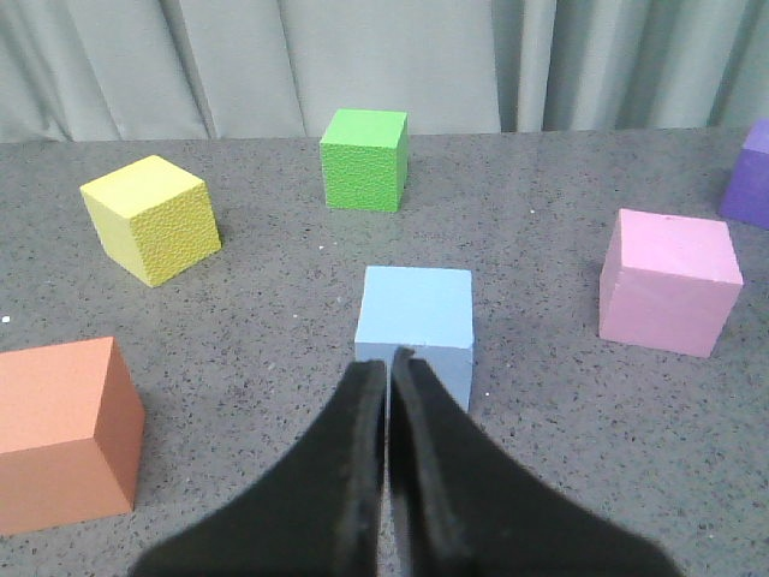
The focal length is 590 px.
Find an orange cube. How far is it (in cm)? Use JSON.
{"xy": [70, 403], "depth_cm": 26.5}
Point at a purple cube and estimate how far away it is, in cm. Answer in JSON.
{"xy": [746, 201], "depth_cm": 45.2}
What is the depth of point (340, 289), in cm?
41.3
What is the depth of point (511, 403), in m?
0.335
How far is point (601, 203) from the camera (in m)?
0.489
